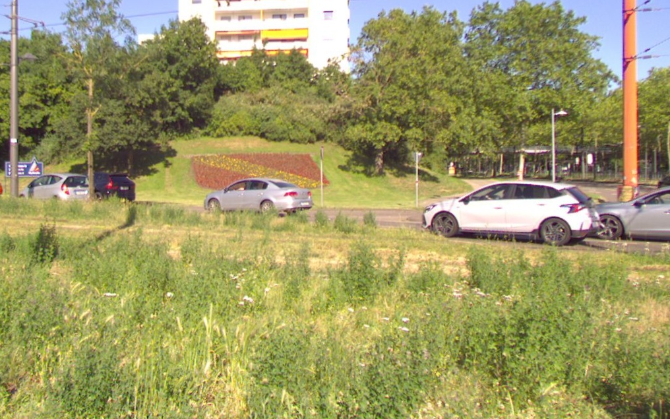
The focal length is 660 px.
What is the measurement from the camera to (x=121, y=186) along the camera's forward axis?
28.8m

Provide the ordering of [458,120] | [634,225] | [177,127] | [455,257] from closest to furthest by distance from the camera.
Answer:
[455,257], [634,225], [458,120], [177,127]

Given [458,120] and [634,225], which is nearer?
[634,225]

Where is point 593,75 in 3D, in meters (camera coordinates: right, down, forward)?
(27.36, -14.22, 76.10)

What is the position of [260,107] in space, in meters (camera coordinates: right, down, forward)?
(-5.95, -7.99, 52.37)

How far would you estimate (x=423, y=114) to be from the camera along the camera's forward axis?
4728 cm

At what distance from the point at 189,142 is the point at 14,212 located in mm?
32205

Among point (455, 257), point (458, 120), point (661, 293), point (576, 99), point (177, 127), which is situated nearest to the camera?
point (661, 293)

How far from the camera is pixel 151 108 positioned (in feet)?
140

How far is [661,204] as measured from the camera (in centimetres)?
1805

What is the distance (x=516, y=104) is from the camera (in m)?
71.0

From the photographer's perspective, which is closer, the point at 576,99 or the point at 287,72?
the point at 287,72

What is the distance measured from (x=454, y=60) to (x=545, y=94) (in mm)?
9593

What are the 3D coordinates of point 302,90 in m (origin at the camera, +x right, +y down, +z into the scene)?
(-2.93, -10.35, 58.77)

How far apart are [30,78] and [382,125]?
33.3 meters

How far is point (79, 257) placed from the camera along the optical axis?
9.62 m

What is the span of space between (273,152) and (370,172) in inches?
302

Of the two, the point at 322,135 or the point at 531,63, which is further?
the point at 531,63

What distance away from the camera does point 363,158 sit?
168 feet

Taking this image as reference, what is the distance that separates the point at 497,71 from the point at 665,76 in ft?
50.3

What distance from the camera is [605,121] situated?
84582 mm

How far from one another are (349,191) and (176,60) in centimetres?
1677

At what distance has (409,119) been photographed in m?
46.1
